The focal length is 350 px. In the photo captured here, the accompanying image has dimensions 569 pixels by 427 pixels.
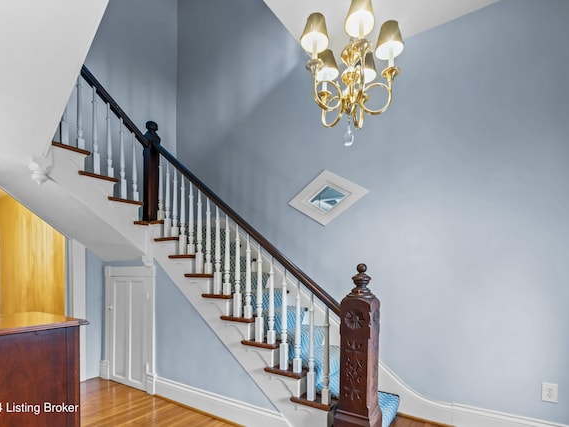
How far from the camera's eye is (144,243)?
10.2 ft

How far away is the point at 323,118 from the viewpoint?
82.4 inches

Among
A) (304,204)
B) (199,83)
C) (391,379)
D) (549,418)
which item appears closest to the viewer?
(549,418)

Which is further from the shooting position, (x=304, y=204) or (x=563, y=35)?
(x=304, y=204)

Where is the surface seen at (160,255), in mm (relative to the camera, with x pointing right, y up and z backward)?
(-1084, -367, -3083)

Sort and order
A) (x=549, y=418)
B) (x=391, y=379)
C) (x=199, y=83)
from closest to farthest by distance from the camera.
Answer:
(x=549, y=418), (x=391, y=379), (x=199, y=83)

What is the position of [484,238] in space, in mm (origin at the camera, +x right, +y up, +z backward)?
(1382, -173, -2428)

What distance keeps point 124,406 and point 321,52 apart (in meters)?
3.05

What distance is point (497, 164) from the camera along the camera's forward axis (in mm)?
2410

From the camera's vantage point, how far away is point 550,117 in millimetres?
2266

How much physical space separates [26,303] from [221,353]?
13.6ft

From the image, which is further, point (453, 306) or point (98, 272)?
point (98, 272)

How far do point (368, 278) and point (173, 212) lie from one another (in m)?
1.86

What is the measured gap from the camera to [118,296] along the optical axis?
3.51 m

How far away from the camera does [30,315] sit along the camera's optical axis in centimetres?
211

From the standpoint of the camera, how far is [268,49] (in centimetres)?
366

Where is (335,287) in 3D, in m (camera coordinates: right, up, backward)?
(0.43, -0.63, -2.99)

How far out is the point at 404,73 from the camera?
9.15ft

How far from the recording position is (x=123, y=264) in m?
3.47

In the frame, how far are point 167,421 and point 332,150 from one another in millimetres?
2519

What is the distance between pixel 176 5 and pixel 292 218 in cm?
352

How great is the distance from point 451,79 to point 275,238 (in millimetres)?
1983

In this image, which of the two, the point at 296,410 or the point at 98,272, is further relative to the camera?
the point at 98,272
